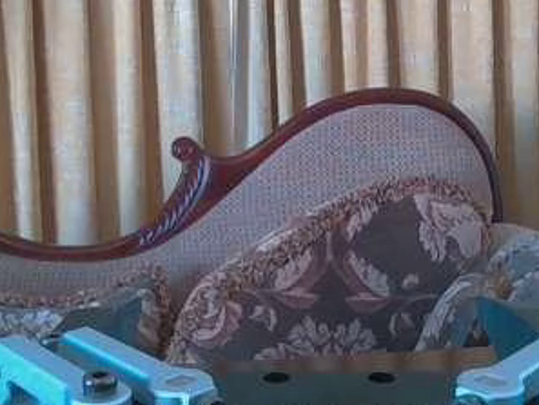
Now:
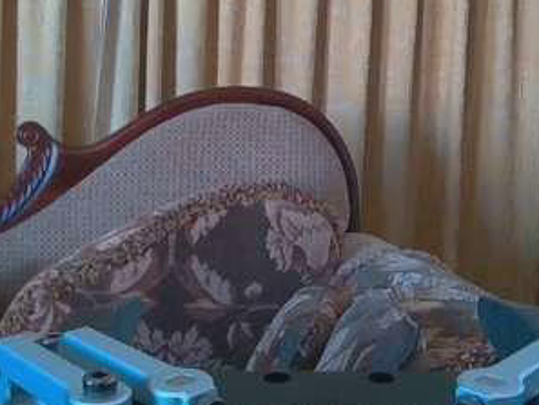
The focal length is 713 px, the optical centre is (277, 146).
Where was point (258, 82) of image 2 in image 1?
[386, 84]
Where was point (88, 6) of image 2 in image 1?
[218, 26]
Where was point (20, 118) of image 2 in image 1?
[169, 135]
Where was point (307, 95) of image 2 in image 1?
[437, 92]
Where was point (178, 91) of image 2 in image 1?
[311, 99]
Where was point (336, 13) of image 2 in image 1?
[456, 10]
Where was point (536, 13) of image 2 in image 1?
out of view
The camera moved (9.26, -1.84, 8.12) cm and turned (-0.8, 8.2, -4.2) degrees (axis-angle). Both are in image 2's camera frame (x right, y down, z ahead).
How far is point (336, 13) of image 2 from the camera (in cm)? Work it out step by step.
In image 1: (456, 10)
Lens distortion: small
Without the rotation = (456, 10) rotated by (0.8, -8.2, 4.2) degrees = (361, 13)
Disparity in x = 361 - 336 = 25 px
Pixels from centre = 361 - 277 = 84 px
Depth = (focal length * move right - pixels from centre * move ahead) / disparity = (713 * 9.26 - 84 * 8.12) / 25 = (6602.38 - 682.08) / 25 = 5920.3 / 25 = 236.8 cm
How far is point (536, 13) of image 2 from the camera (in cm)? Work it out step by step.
In image 1: out of view, so can't triangulate
Depth ~ 253.9 cm
